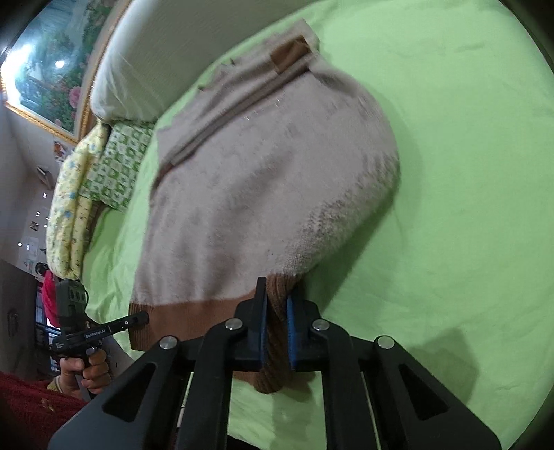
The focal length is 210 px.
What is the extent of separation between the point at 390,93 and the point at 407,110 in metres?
0.027

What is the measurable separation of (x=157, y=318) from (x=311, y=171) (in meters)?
0.283

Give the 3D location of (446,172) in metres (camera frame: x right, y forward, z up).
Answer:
(0.116, 0.105, 0.039)

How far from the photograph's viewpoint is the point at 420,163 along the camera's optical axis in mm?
119

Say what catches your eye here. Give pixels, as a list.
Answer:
- white pillow (138, 69)

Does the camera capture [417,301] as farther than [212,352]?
Yes

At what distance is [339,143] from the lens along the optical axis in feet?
0.522

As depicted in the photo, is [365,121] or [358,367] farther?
[365,121]

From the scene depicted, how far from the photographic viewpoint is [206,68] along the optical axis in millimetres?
418

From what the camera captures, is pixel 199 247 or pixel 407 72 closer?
pixel 407 72

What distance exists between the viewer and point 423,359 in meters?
0.082

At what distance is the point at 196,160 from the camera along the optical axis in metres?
0.337

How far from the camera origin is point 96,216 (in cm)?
62.2

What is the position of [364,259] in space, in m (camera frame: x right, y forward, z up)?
(0.057, 0.128, -0.019)

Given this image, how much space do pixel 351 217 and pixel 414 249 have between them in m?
0.045

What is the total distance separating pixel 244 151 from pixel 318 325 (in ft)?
0.742

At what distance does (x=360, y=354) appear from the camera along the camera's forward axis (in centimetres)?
6.6

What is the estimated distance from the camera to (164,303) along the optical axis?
10.07 inches
